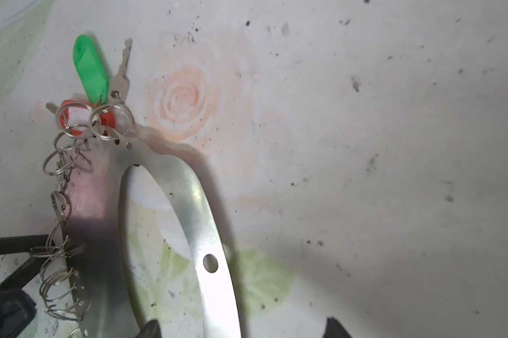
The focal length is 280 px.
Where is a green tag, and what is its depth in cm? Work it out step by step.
Position in the image: (88, 64)
Edges: (77, 37), (104, 103)
Span in the image = sqrt((104 - 77)^2 + (103 - 37)^2) = 71 px
Actual span ≈ 4.9 cm
Distance = focal length * actual span / span in the image = 280 * 4.9 / 71 = 19.3 cm
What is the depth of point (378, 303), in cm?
10.7
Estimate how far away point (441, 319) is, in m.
0.098
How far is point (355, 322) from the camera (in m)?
0.110
